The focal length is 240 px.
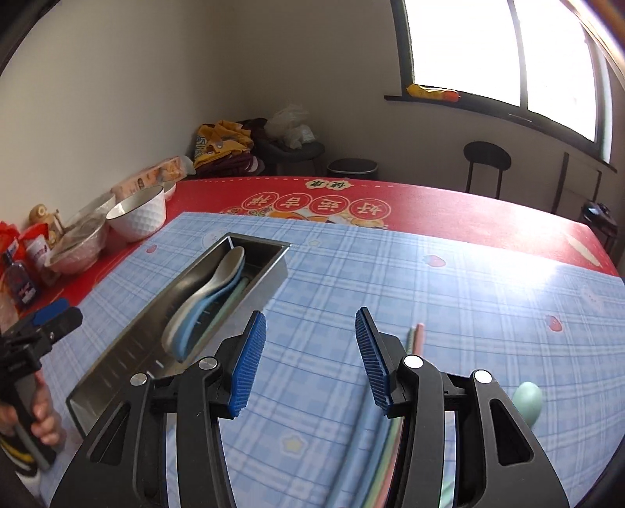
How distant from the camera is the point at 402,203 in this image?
398 mm

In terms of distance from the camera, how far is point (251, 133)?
3.104 feet

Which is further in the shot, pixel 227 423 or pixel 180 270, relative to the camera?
pixel 180 270

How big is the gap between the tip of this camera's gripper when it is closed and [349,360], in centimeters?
8.0

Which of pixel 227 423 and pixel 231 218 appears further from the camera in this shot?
pixel 231 218

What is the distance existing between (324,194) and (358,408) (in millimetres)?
390

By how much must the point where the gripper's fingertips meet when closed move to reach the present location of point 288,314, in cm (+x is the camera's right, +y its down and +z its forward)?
(-2.0, 1.7, 10.3)

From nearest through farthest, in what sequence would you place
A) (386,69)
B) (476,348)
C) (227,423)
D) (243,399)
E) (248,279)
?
(243,399), (227,423), (476,348), (248,279), (386,69)

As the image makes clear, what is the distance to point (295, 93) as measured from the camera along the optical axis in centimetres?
102.6

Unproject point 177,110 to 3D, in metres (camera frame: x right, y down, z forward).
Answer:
(-0.548, -0.625, 0.758)

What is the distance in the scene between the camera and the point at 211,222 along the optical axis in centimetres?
41.8

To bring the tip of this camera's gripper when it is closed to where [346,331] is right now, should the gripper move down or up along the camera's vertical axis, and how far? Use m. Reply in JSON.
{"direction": "down", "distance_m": 0.028}

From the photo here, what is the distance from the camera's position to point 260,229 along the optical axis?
37.2 cm

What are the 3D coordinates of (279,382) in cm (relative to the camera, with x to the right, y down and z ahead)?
(-2.3, 9.8, 17.5)

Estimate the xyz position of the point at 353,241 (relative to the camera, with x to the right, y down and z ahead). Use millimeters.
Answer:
(61, -24, 319)

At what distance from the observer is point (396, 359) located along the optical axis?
80mm

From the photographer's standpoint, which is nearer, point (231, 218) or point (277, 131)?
point (231, 218)

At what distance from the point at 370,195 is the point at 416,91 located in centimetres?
83.7

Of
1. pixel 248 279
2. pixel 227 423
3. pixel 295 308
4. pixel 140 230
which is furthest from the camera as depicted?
pixel 140 230

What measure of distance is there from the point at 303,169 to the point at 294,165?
0.060 m

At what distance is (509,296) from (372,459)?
0.227m

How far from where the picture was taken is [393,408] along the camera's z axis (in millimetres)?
62

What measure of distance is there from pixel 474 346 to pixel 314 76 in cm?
125.6

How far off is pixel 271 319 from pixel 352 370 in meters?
0.094

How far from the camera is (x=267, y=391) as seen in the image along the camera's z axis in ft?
0.556

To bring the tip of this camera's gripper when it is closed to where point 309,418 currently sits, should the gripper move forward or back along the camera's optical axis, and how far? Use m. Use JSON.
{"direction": "forward", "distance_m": 0.020}

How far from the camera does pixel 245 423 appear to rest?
5.80 inches
